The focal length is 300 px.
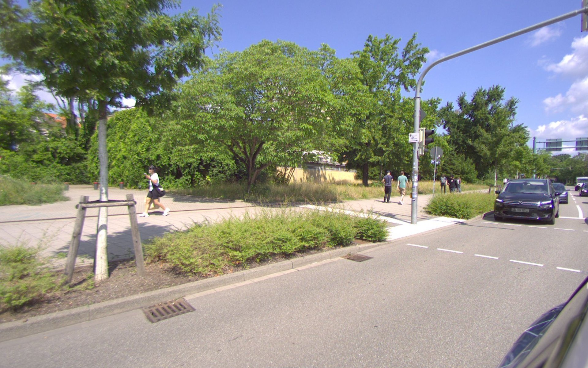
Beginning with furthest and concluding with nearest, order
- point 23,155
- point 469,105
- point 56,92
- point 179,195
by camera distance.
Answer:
point 469,105 → point 23,155 → point 179,195 → point 56,92

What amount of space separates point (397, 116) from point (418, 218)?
1882cm

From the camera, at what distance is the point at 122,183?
73.0 ft

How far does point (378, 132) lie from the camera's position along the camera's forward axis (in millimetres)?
24709

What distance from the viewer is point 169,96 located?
4447 mm

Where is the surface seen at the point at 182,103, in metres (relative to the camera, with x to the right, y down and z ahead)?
(-1.62, -1.11, 4.59)

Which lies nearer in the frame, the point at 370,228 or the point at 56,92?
the point at 56,92

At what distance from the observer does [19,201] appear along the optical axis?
11.3m

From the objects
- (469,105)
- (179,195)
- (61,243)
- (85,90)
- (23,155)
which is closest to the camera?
(85,90)

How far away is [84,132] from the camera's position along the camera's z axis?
30.4 metres

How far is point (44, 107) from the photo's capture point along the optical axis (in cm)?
3441

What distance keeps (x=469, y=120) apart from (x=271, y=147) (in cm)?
5821

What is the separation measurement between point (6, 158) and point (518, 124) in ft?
250

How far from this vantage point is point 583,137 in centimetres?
4222

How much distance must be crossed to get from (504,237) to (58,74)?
998 centimetres

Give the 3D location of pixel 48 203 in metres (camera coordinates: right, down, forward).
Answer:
(-9.49, 0.86, 11.94)

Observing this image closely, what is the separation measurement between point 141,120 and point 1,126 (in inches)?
836

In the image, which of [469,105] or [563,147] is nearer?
[563,147]

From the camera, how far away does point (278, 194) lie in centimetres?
1670

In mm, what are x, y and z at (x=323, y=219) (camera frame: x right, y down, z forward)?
(780, 882, 7117)

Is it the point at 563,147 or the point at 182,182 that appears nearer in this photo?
the point at 182,182

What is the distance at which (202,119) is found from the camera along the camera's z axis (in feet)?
40.9

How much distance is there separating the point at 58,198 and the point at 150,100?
38.4 feet
